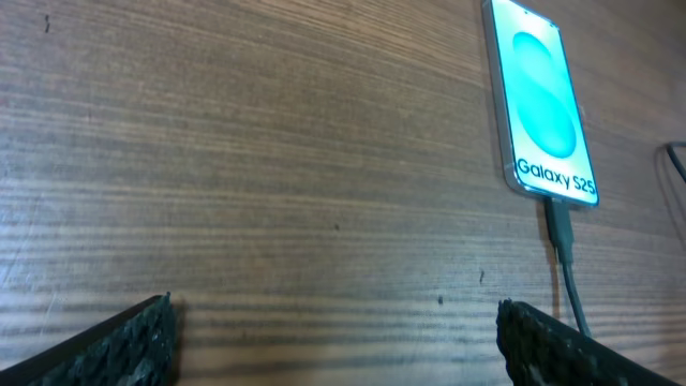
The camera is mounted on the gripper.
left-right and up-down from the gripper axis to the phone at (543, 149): right: 12 cm / up: 1 cm
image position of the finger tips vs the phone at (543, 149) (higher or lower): lower
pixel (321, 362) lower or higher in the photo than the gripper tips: lower
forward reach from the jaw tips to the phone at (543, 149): 12 cm
